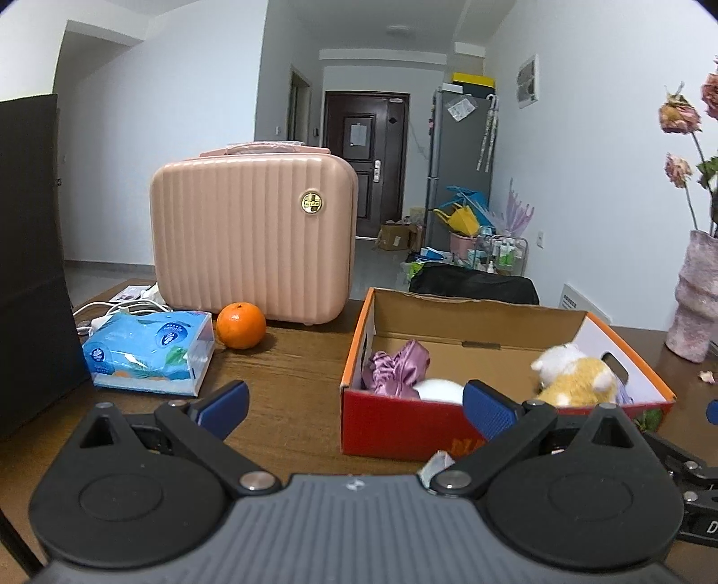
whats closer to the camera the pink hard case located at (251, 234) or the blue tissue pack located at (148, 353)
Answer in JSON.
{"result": "blue tissue pack"}
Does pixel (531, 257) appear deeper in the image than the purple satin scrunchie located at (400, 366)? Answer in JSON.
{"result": true}
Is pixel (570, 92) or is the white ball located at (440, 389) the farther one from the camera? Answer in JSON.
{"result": "pixel (570, 92)"}
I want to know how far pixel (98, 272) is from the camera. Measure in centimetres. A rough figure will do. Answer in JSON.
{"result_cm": 288}
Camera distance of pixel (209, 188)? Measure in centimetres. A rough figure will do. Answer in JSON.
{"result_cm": 40}
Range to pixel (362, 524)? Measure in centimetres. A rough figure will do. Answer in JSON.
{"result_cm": 5}
